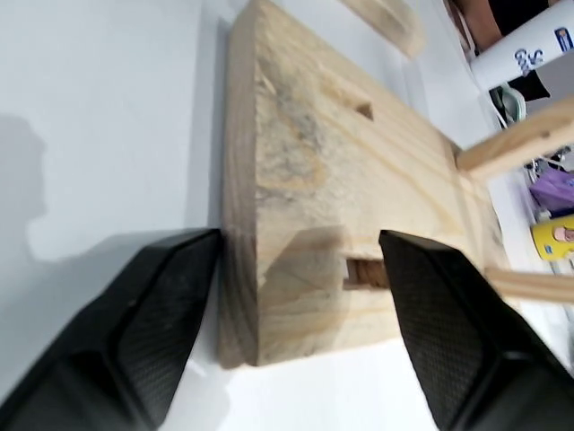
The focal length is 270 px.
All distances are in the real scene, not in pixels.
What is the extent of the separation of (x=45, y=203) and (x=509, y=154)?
249mm

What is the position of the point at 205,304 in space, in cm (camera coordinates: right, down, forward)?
(-2.6, 2.3, 8.3)

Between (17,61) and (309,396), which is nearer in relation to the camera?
(17,61)

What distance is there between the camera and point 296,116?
0.107m

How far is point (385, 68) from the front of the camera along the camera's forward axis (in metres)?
0.231

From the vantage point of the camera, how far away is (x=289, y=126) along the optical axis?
0.103 m

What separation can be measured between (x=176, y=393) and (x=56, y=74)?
9.4 centimetres

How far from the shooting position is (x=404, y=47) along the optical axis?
262 millimetres

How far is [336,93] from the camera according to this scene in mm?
130

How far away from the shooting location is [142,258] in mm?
67

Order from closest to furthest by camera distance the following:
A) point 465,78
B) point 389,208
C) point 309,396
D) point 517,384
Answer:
point 517,384
point 309,396
point 389,208
point 465,78

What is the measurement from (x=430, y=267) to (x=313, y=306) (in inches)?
1.49

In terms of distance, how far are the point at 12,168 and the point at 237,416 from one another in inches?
3.48

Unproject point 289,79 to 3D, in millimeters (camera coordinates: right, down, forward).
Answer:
(-1, -60, 110)

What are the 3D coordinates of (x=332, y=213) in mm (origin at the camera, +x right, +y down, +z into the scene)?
(16, -6, 106)

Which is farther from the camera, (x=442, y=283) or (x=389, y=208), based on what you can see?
(x=389, y=208)

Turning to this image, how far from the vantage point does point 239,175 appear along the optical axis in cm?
9.4

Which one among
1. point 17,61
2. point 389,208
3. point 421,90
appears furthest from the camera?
point 421,90

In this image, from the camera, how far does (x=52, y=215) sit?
0.067 meters

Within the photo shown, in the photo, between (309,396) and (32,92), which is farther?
(309,396)

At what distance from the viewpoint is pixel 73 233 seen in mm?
68

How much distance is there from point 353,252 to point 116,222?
81mm

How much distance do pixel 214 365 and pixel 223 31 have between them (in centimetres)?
13.5
